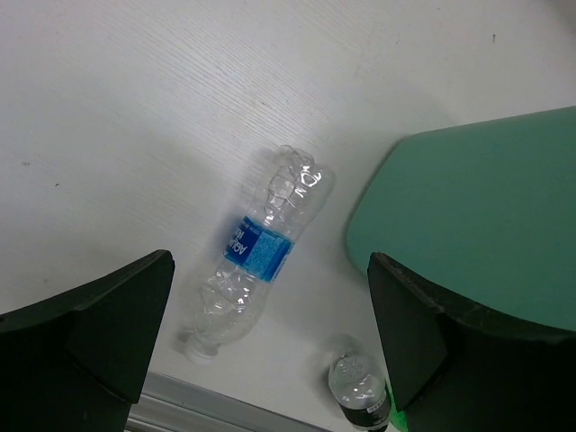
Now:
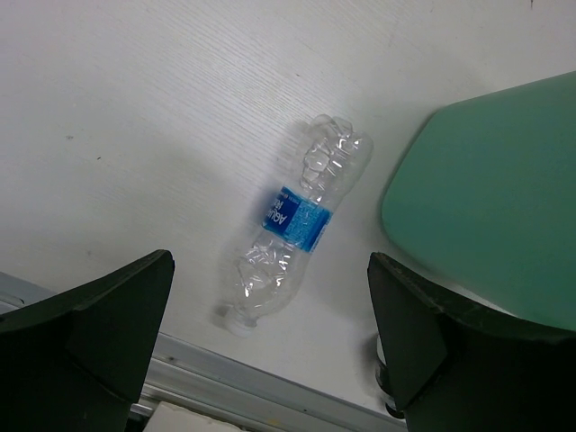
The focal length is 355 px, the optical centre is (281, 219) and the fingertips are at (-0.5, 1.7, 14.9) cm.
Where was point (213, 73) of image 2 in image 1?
[177, 100]
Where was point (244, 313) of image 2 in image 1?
[205, 340]
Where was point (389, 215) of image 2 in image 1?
[353, 244]
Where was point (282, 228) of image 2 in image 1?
[242, 258]
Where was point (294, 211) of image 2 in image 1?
[254, 242]
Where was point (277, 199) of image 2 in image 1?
[239, 228]
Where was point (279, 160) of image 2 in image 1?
[243, 187]
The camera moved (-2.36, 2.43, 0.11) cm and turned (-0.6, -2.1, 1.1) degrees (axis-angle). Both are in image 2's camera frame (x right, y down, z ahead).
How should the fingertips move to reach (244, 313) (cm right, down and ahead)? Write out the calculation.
In image 1: (205, 340)
Lens distortion: small
Without the rotation = (205, 340) rotated by (0.6, 2.1, -1.1) degrees = (221, 336)
Parallax in x = 221 - 244 = -23 px
Pixels from centre = 221 - 281 = -60 px
Depth = (focal length × move right - pixels from centre × move ahead) / parallax = (355 × (-2.36) - (-60) × 0.11) / (-23) = (-837.8 - (-6.6)) / (-23) = -831.2 / (-23) = 36.1 cm
Right of the camera = (x - centre x) × depth / focal length = (244 - 281) × 36.1 / 355 = -3.8 cm
Down from the camera = (y - centre y) × depth / focal length = (313 - 219) × 36.1 / 355 = 9.6 cm
Offset = (right, down, depth) - fingertips = (-3.8, 9.6, 36.1) - (-0.5, 1.7, 14.9) = (-3.3, 7.9, 21.2) cm
Would the fingertips close on that exact spot? no
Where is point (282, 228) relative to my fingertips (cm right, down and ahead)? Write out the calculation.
In image 1: (242, 258)
Lens distortion: small
Without the rotation = (242, 258) rotated by (0.6, 2.1, -1.1) degrees = (256, 255)
Parallax in y = 255 - 228 = 27 px
Pixels from centre = 255 - 219 = 36 px
Depth = (focal length × move down - pixels from centre × move ahead) / parallax = (355 × 2.43 - 36 × 0.11) / 27 = (862.65 - 3.96) / 27 = 858.69 / 27 = 31.8 cm
Right of the camera = (x - centre x) × depth / focal length = (282 - 281) × 31.8 / 355 = 0.1 cm
Down from the camera = (y - centre y) × depth / focal length = (228 - 219) × 31.8 / 355 = 0.8 cm
Offset = (right, down, depth) - fingertips = (0.1, 0.8, 31.8) - (-0.5, 1.7, 14.9) = (0.6, -0.9, 16.9) cm
Would the fingertips close on that exact spot? no
